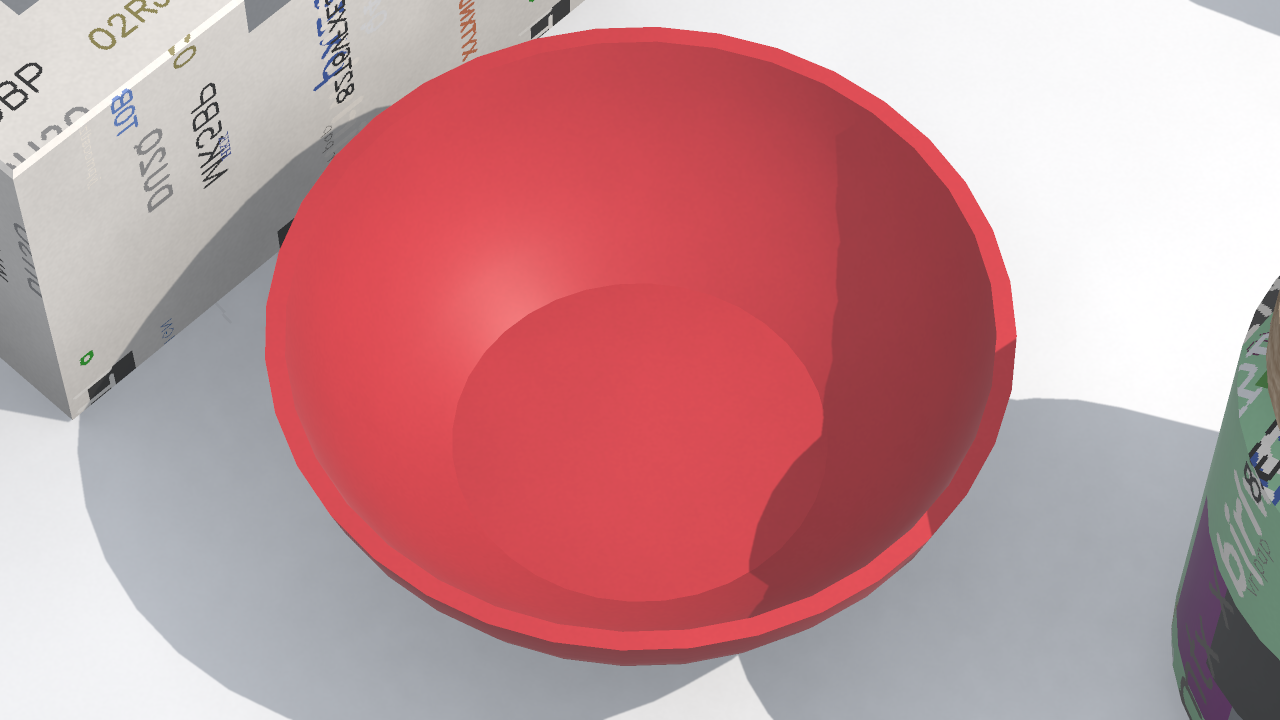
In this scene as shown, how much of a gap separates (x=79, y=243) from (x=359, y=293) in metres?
0.045

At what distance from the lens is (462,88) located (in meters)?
0.548

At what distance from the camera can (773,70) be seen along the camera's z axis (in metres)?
0.550

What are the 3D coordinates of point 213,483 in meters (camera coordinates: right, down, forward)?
(-0.067, 0.019, 0.550)

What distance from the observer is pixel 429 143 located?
55.0 centimetres

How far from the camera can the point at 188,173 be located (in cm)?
53.7

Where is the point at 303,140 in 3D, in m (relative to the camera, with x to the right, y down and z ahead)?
(-0.054, -0.035, 0.558)

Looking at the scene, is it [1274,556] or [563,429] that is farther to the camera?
[563,429]

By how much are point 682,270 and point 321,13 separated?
0.073 m

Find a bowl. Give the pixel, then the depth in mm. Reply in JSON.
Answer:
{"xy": [640, 343], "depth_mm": 560}

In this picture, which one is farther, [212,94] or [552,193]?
[552,193]

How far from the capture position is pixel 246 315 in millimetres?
568

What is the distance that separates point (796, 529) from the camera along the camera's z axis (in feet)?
1.775

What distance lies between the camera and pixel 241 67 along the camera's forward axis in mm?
531

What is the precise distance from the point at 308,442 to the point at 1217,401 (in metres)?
0.149

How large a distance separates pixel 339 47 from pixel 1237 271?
0.151 meters

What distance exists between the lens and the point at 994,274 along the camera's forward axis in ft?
1.730

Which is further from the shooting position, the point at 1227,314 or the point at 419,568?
the point at 1227,314
